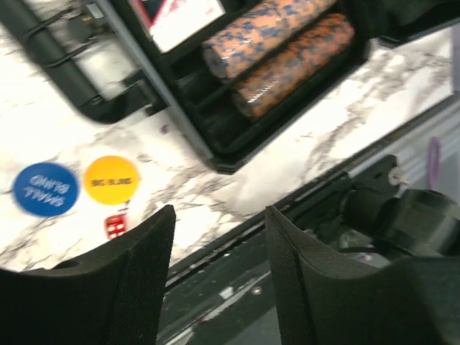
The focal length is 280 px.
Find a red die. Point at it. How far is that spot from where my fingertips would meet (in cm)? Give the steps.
Where the fingertips would meet: at (219, 211), depth ≈ 14.9 cm
Red die: at (116, 223), depth ≈ 27.3 cm
Forward = object depth − fingertip depth = 27.3 − 14.9 = 12.4 cm
Right of the fingertips ≈ -10.7 cm
Down from the fingertips ≈ 2.7 cm
Straight-line distance = √(forward² + right² + down²) = √(12.4² + (-10.7)² + 2.7²) = 16.6 cm
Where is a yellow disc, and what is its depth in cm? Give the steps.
Position in the image: (111, 179)
Edges: (88, 168), (134, 192)
Span in pixels = √((134 − 88)² + (192 − 168)²) = 52 px
True span ≈ 4.6 cm
Distance from the camera = focal length × true span / span in pixels = 280 × 4.6 / 52 = 24.8 cm
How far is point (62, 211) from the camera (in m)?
0.250
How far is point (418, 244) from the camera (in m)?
0.282
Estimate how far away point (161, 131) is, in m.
0.273
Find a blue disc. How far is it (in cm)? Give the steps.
Position in the image: (45, 187)
Edges: (46, 162), (46, 216)
Span in pixels = 216 − 162 = 54 px
True span ≈ 4.8 cm
Distance from the camera = focal length × true span / span in pixels = 280 × 4.8 / 54 = 24.9 cm
